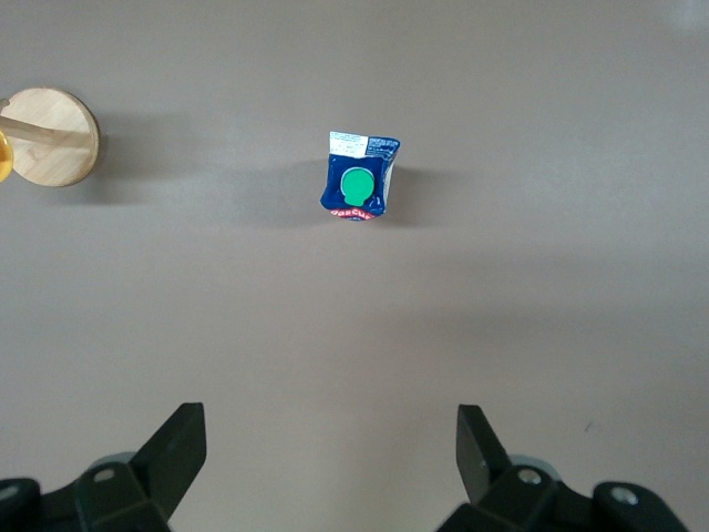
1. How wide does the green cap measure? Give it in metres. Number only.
0.03
